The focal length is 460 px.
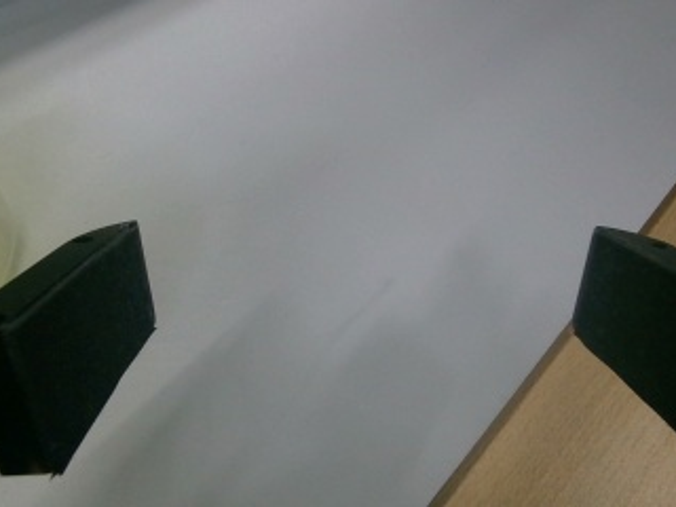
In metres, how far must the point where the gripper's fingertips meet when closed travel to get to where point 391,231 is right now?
0.037

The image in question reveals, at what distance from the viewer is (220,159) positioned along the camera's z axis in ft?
0.514

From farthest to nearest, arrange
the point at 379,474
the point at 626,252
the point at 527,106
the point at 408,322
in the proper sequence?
the point at 527,106 > the point at 408,322 > the point at 379,474 > the point at 626,252

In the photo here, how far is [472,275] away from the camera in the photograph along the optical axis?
141 millimetres

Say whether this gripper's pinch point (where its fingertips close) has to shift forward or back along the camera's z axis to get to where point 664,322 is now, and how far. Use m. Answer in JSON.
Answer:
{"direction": "back", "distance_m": 0.039}

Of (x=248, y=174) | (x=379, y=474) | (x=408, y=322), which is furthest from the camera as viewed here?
(x=248, y=174)

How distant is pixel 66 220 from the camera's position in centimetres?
14.1

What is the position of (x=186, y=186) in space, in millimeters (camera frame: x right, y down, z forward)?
(-50, -22, 150)

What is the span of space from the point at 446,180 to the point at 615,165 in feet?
0.211

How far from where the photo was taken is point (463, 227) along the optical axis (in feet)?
0.489

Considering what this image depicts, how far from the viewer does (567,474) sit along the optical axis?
0.123 metres

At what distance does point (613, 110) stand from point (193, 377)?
18.1cm

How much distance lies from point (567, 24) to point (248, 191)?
0.164 metres

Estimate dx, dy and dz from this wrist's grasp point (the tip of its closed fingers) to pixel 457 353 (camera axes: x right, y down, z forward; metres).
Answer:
(0.025, 0.026, 0.016)

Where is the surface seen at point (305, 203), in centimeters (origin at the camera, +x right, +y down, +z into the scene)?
(-1.1, -1.6, 15.0)

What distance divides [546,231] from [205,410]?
0.385 feet

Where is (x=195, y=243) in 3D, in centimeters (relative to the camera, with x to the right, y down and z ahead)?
(-4.4, -0.3, 14.0)

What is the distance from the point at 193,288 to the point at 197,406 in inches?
1.33

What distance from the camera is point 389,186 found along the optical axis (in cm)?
15.5

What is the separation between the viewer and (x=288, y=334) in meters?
0.128

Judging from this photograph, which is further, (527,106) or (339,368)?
(527,106)

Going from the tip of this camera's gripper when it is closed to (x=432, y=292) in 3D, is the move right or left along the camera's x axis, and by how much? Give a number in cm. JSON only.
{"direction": "right", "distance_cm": 2.0}

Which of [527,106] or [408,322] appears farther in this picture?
[527,106]

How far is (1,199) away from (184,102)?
69 mm

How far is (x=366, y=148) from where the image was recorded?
16.3 centimetres

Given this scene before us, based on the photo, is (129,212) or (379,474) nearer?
(379,474)

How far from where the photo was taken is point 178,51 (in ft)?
0.598
